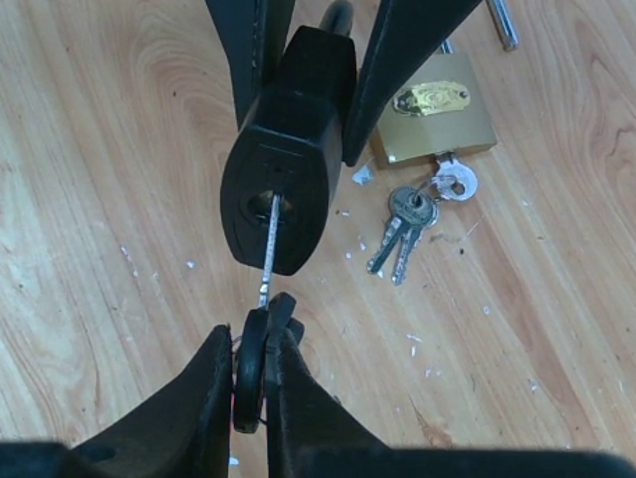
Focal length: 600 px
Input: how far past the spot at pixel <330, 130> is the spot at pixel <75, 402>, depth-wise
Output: 6.2 centimeters
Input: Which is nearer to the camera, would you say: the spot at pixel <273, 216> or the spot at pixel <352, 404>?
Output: the spot at pixel <273, 216>
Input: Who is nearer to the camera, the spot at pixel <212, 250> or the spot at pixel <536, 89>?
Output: the spot at pixel <212, 250>
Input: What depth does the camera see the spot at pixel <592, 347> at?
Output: 28.1 centimeters
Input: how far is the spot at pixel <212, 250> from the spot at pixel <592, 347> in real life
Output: 17.9 centimeters
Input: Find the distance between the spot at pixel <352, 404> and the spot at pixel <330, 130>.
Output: 13.2 centimeters
